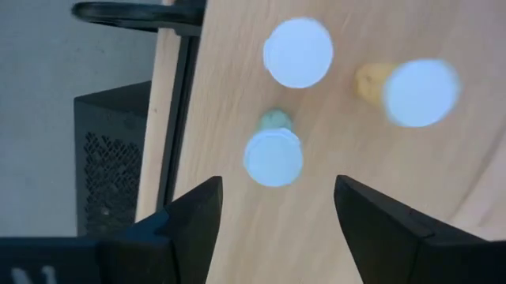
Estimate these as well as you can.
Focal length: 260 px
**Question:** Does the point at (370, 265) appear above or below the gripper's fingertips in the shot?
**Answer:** below

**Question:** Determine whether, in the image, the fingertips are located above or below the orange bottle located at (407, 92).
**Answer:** below

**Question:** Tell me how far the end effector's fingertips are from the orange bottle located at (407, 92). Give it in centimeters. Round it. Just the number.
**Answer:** 6

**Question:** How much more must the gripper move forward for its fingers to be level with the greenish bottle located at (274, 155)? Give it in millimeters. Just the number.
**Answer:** 8

